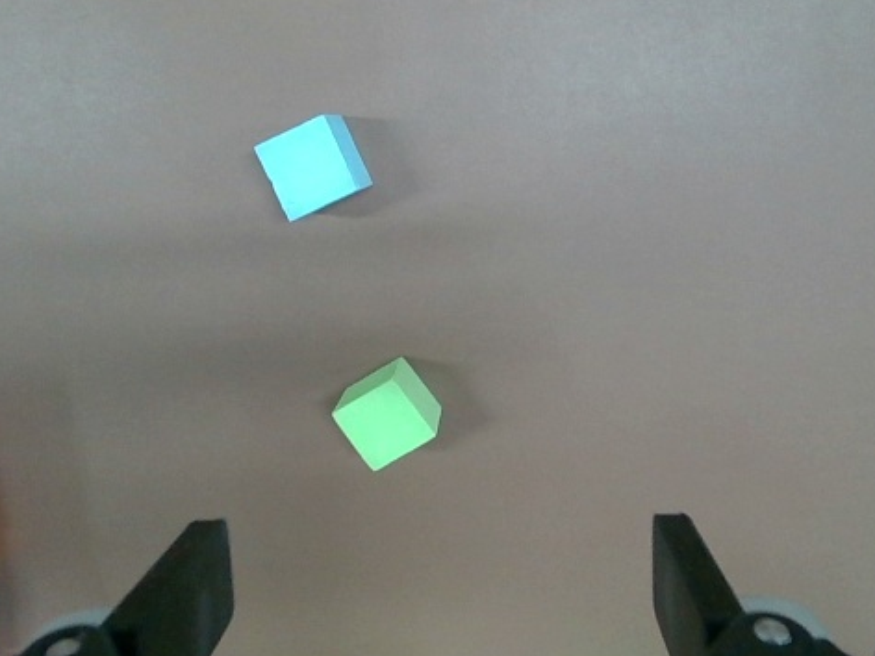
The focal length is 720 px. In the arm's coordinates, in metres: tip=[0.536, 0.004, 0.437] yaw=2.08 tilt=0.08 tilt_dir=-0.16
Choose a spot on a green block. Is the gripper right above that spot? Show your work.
Green block: pixel (386, 414)
Spot straight below the gripper: (500, 241)
Offset right in the picture ≈ -0.090 m
Offset up in the picture ≈ -0.128 m
Picture right, in the arm's axes = (cos(yaw), sin(yaw)) = (cos(2.08), sin(2.08)) = (-0.487, 0.873)
Picture up, in the arm's axes = (-sin(yaw), cos(yaw)) = (-0.873, -0.487)
Move = offset right × picture right + offset up × picture up = -0.090 × (-0.487, 0.873) + (-0.128) × (-0.873, -0.487) = (0.156, -0.016) m
Goal = tip + move = (0.536, 0.004) + (0.156, -0.016) = (0.692, -0.012) m
Length of the move = √(0.156² + (-0.016)²) = 0.157 m
Lined up (within 0.02 m)? 0.157 ≥ 0.02, so no
